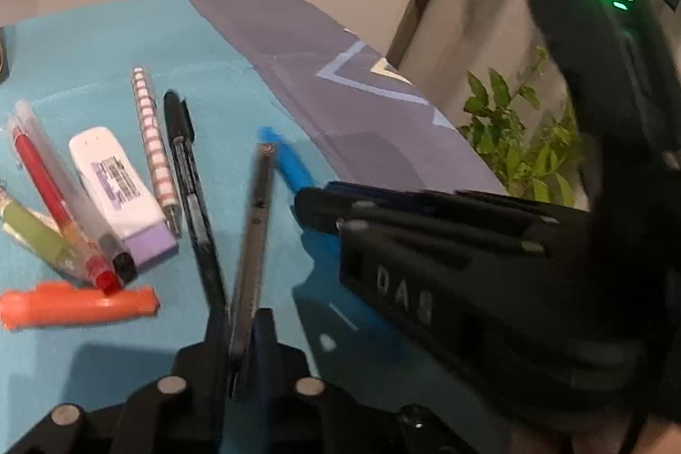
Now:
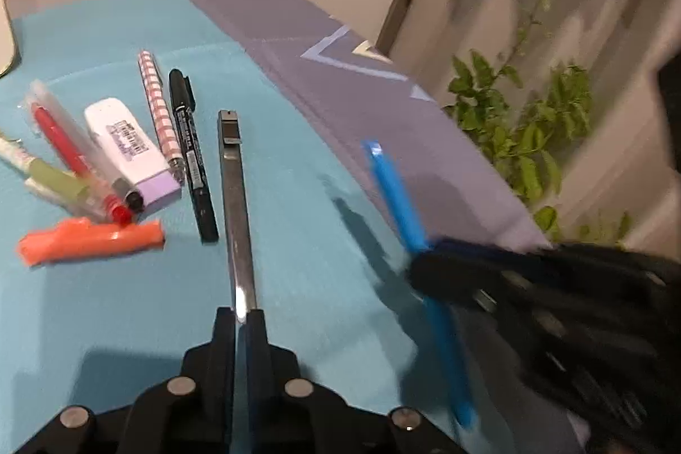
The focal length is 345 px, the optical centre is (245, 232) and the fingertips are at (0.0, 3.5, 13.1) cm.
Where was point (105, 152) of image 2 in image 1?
[91, 197]
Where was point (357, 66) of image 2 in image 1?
[375, 87]
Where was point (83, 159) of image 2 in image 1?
[65, 206]
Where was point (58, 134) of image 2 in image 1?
[39, 170]
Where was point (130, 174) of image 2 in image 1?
[118, 227]
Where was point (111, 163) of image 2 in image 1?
[97, 212]
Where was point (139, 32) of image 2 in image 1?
[135, 45]
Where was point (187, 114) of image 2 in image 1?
[187, 147]
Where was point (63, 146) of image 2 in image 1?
[44, 188]
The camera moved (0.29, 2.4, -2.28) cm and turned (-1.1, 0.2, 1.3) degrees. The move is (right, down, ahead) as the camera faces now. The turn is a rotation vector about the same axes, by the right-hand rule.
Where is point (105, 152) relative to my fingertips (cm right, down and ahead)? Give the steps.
In image 1: (91, 197)
Lens distortion: too large to triangulate
Estimated depth ~ 16.1 cm
Right of the camera ~ -7.0 cm
Down from the camera ~ -4.0 cm
Offset = (right, down, depth) - fingertips = (-7.0, -4.0, 16.1) - (0.0, 3.5, 13.1) = (-7.0, -7.5, 3.0) cm
Between the fingers? no
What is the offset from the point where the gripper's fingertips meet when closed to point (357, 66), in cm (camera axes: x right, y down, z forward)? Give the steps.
In image 1: (375, 87)
Lens distortion: noticeable, but triangulation still works here
Without the rotation = (375, 87) rotated by (1.1, -0.2, -1.3) degrees = (371, 76)
Disparity in x = 371 - 357 = 14 px
Pixels from centre = 371 - 245 = 126 px
Depth = (focal length * move right - pixels from centre * move ahead) / disparity = (345 * 0.29 - 126 * (-2.28)) / 14 = (100.05 - (-287.28)) / 14 = 387.33 / 14 = 27.7 cm
Right of the camera ~ 10.2 cm
Down from the camera ~ -15.2 cm
Offset = (right, down, depth) - fingertips = (10.2, -15.2, 27.7) - (0.0, 3.5, 13.1) = (10.2, -18.7, 14.6) cm
Between the fingers? no
